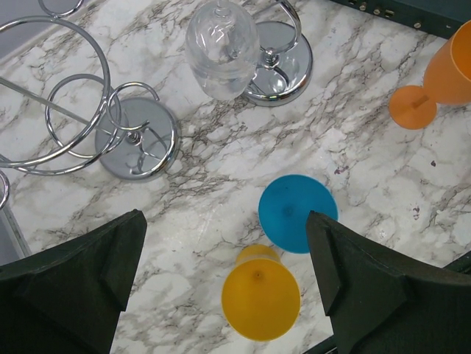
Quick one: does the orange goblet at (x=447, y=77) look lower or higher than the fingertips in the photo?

Higher.

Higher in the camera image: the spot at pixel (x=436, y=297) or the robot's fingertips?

The robot's fingertips.

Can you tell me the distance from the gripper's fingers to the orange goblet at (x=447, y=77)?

Approximately 33.4 cm.

